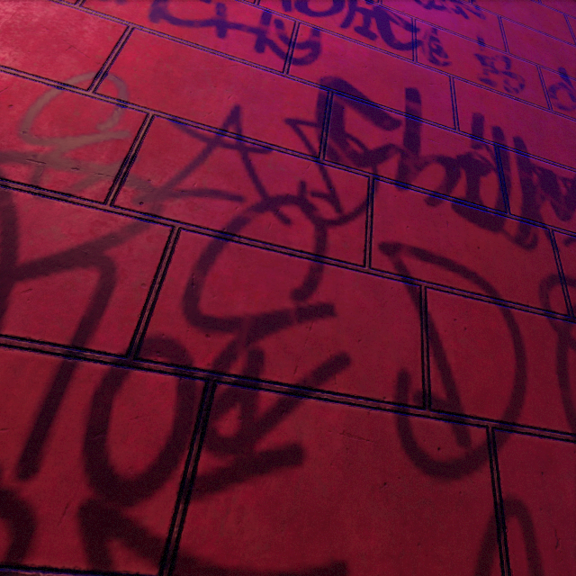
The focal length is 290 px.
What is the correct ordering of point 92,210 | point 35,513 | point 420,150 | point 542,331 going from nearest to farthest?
point 35,513 → point 92,210 → point 542,331 → point 420,150

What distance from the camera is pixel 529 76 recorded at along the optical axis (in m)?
2.02

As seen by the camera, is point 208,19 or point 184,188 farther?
point 208,19

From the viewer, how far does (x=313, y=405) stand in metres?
0.94

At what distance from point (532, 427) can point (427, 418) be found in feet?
1.43

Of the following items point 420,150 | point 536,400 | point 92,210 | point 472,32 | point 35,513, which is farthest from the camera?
point 472,32

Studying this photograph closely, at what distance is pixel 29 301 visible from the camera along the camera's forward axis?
870 mm

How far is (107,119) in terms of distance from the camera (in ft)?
3.80

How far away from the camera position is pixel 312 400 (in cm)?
94

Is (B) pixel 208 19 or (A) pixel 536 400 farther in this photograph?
(B) pixel 208 19

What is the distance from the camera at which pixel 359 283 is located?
1137 millimetres

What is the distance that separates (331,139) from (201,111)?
609mm

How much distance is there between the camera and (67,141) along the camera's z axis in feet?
3.56

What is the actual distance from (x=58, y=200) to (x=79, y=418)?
730 mm

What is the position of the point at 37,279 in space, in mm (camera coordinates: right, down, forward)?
(-780, -27, 896)

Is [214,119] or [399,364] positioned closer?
[399,364]

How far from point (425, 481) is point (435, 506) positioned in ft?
0.23

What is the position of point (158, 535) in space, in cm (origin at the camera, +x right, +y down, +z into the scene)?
(-33, 64, 74)

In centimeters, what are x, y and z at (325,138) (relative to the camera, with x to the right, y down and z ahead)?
(18, -72, 138)

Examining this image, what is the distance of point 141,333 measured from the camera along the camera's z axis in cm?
90

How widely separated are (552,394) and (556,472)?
0.90ft

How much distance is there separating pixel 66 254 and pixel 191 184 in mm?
495

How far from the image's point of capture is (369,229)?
48.9 inches
